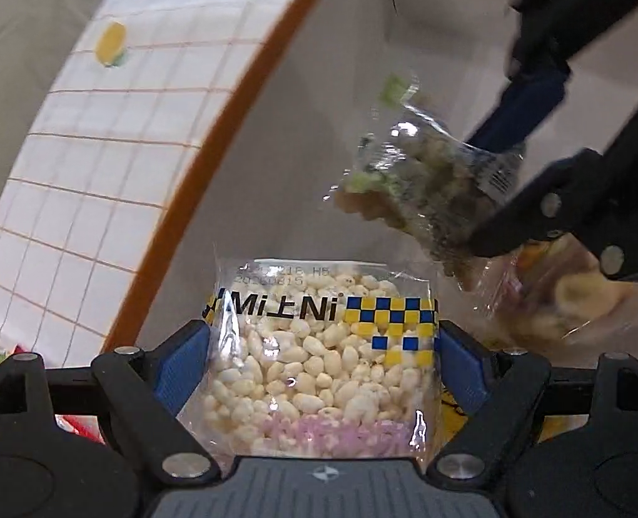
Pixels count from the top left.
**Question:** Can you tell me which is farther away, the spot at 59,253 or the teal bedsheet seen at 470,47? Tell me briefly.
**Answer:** I don't see any teal bedsheet in this image.

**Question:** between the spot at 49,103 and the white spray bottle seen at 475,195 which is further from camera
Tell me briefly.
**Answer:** I don't see the white spray bottle anywhere in the frame.

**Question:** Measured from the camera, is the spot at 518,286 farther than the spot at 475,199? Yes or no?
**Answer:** yes

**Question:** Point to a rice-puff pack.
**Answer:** 317,358

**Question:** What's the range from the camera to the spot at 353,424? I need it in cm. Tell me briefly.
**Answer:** Around 11.1 cm.

